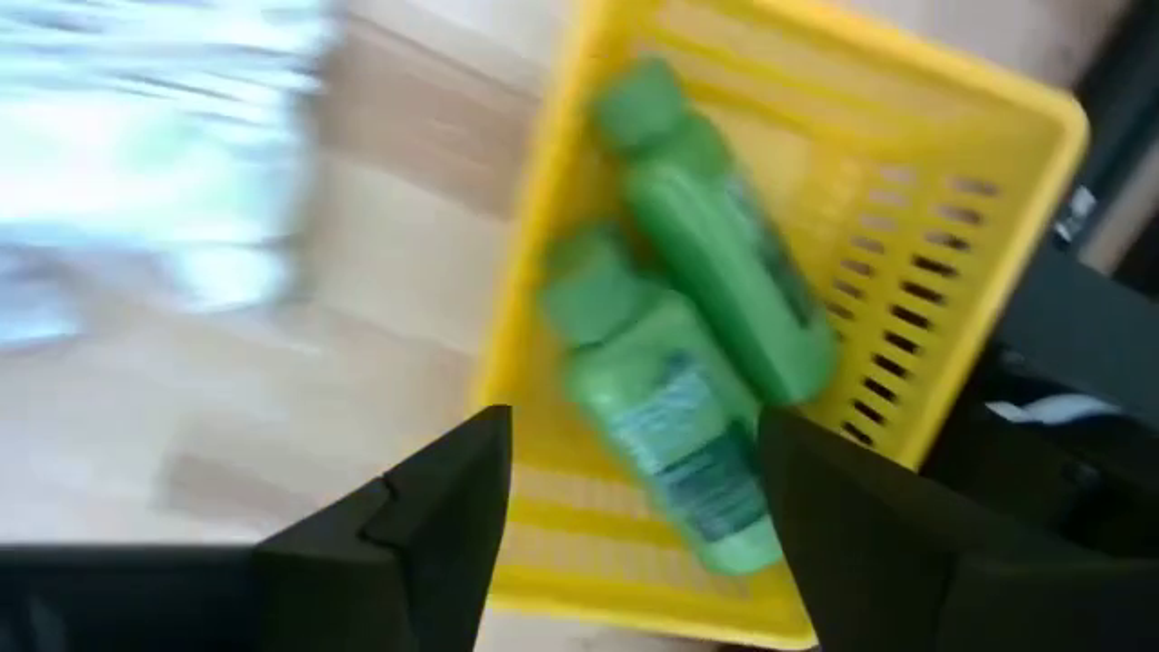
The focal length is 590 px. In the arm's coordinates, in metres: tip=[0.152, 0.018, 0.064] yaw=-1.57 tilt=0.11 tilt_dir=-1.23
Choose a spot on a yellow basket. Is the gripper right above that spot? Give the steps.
Yellow basket: pixel (978, 236)
Where the gripper would land: (611, 363)
Offset right in the picture ≈ 0.094 m
Offset up in the picture ≈ 0.029 m
Picture right, in the arm's axes = (cos(yaw), sin(yaw)) = (cos(-1.57), sin(-1.57)) = (0.001, -1.000)
Picture up, in the arm's axes = (-sin(yaw), cos(yaw)) = (1.000, 0.001)
Move = offset right × picture right + offset up × picture up = 0.094 × (0.001, -1.000) + 0.029 × (1.000, 0.001) = (0.029, -0.094) m
Target = tip + move = (0.152, 0.018) + (0.029, -0.094) = (0.181, -0.076) m
Length of the move = √(0.029² + (-0.094)²) = 0.098 m
Lined up (within 0.02 m)? 0.098 ≥ 0.02, so no
